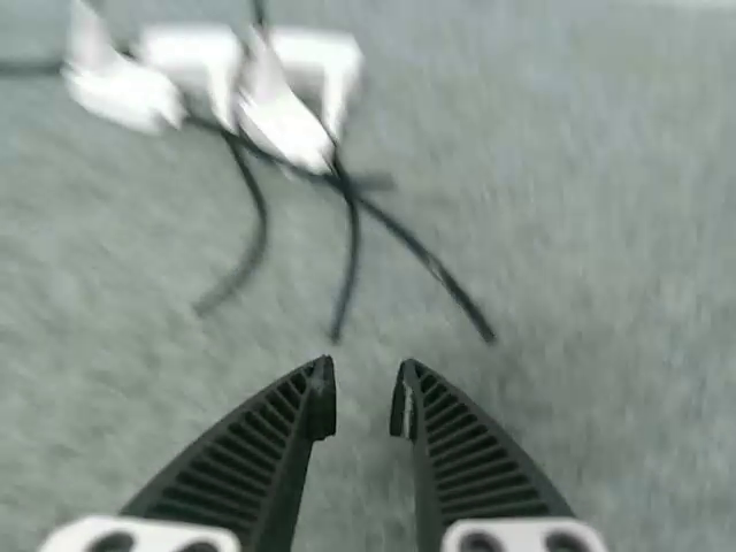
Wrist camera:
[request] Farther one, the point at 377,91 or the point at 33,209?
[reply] the point at 377,91
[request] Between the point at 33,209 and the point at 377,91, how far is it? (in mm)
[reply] 175 mm
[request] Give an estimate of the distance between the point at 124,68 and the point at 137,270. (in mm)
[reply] 112 mm
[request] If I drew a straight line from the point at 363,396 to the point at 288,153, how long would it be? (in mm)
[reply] 122 mm
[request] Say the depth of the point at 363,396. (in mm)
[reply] 204 mm
